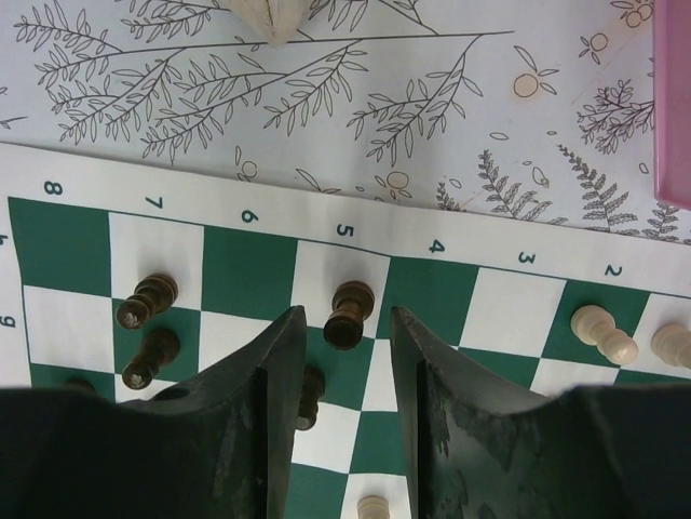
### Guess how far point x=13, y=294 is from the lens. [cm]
The estimated depth of point x=13, y=294 from the camera is 17.4 cm.

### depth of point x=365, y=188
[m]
Looking through the camera, point x=365, y=188 is about 0.162 m away.

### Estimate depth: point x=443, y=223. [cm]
From the lens, point x=443, y=223 is about 16.4 cm away.

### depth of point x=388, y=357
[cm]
The estimated depth of point x=388, y=357 from the camera is 18.3 cm.

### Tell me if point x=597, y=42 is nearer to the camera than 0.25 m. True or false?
true

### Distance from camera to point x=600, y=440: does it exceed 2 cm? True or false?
true

